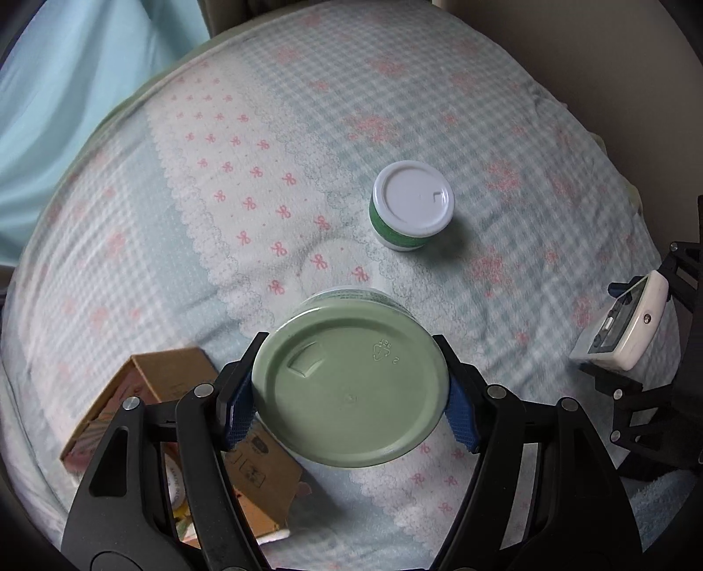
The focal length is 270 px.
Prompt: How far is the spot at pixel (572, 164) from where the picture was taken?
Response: 27.0 cm

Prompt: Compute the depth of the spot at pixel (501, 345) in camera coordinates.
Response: 23.5 cm

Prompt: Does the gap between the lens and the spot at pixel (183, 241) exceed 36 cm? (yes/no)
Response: no

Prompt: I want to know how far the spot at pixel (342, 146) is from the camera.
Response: 27.4 cm

